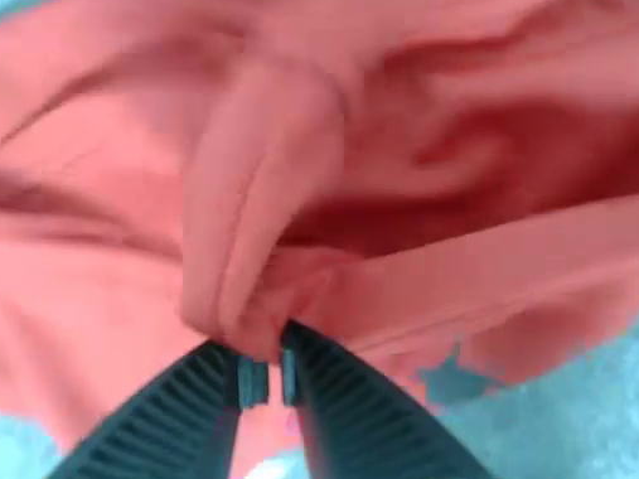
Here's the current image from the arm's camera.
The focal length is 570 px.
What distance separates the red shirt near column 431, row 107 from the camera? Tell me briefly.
Approximately 161 mm.

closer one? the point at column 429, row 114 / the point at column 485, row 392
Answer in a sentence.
The nearer one is the point at column 429, row 114.

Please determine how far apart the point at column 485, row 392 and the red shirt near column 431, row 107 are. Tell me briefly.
Approximately 120 mm.

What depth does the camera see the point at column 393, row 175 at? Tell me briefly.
Approximately 166 mm.

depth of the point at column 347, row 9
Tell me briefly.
Roughly 151 mm.

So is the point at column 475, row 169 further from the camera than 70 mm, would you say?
Yes.

